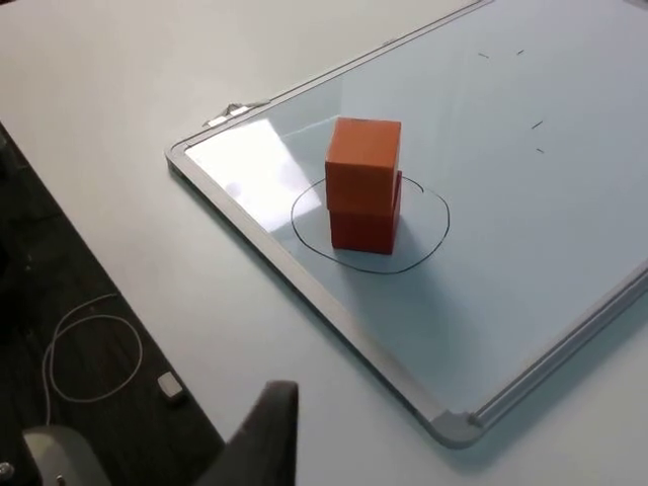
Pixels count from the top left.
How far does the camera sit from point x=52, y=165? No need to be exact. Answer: It's 24 inches away.
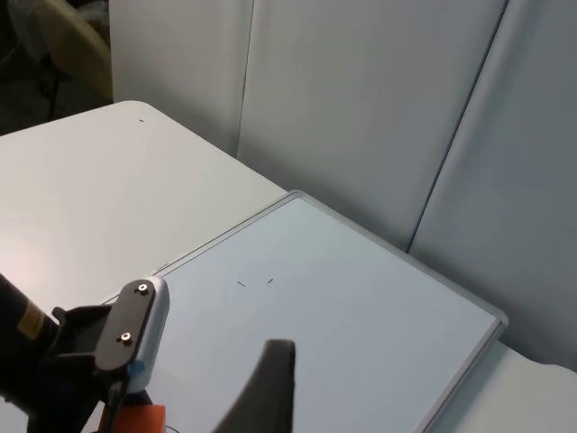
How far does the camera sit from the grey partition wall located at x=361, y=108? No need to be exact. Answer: It's 33 inches away.
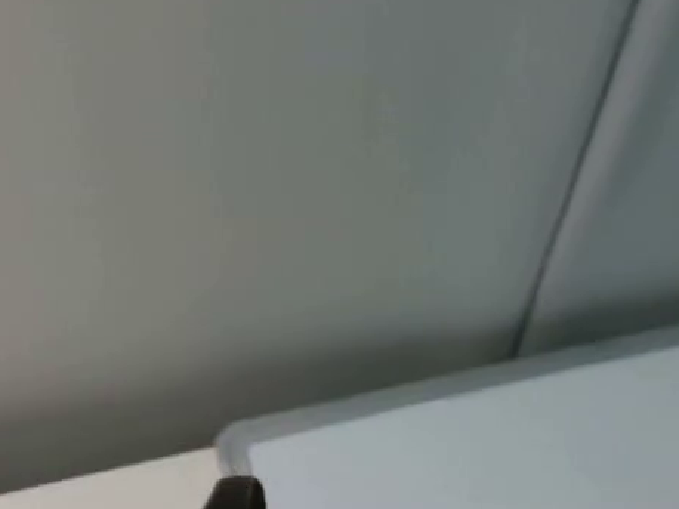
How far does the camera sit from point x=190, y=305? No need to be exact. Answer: It's 20 inches away.
